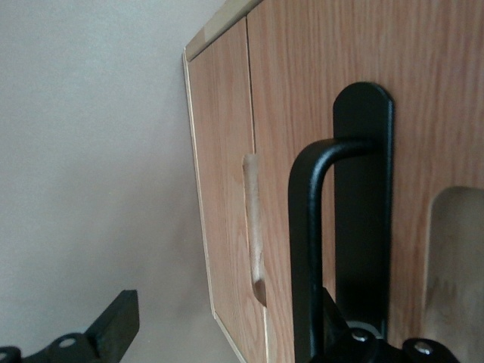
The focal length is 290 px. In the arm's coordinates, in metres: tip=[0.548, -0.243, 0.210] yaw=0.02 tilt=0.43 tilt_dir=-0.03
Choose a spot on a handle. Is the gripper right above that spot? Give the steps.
Handle: pixel (314, 249)
Where the gripper would land: (161, 202)
Error right in the image ≈ 0.015 m
Error up in the image ≈ 0.038 m, after correcting for the viewing angle (in raw pixels, the point is below the landing spot)
Image right, in the arm's axes = (cos(yaw), sin(yaw)) = (cos(0.02), sin(0.02)) = (1.000, 0.020)
Image up, in the arm's axes = (-sin(yaw), cos(yaw)) = (-0.020, 1.000)
Move = error right × image right + error up × image up = 0.015 × (1.000, 0.020) + 0.038 × (-0.020, 1.000) = (0.014, 0.038) m
Target = tip + move = (0.548, -0.243) + (0.014, 0.038) = (0.562, -0.205) m
Length of the move = √(0.014² + 0.038²) = 0.040 m
Lined up (within 0.02 m)? 0.040 ≥ 0.02, so no
